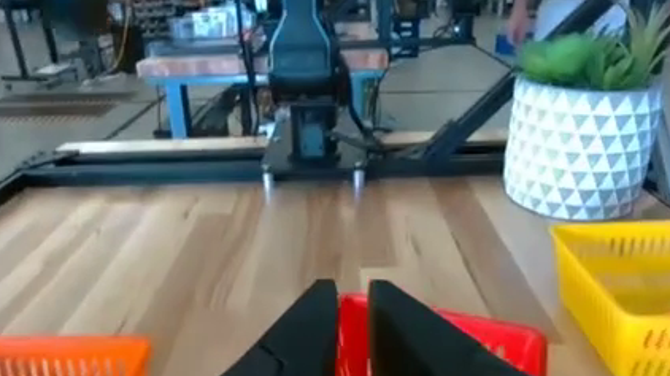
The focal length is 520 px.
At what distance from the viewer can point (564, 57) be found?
1.601ft

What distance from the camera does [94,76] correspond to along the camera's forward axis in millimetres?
5213

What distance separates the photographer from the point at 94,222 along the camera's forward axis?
52.8 cm

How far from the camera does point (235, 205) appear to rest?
1.844 feet

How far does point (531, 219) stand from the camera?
0.51 m

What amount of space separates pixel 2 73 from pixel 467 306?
18.402 feet

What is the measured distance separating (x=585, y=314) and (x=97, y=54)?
18.600ft

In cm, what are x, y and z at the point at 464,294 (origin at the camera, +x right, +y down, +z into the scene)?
(9.9, 8.2, 39.6)

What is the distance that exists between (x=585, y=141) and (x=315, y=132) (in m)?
0.28

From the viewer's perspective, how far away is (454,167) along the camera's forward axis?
0.62 metres

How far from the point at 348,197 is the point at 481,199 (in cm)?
14.3

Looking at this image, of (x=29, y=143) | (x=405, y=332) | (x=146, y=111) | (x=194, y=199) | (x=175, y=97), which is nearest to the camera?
(x=405, y=332)

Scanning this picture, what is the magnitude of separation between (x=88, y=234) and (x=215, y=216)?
127 mm

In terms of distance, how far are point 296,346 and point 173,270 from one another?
15.53 inches

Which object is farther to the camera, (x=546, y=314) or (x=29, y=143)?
(x=29, y=143)

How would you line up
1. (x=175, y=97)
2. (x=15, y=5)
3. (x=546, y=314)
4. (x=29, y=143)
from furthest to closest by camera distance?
(x=15, y=5) > (x=29, y=143) > (x=175, y=97) > (x=546, y=314)

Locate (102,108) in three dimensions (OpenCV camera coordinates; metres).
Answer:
(-1.953, -0.664, 4.264)

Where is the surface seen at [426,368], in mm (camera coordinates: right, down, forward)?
(12, 24, 67)

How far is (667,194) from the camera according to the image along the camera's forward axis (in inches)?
20.87

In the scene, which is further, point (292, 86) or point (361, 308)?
point (292, 86)

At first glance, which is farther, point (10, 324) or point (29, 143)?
point (29, 143)

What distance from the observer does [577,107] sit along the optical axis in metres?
0.46

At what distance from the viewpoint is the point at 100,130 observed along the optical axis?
3599mm
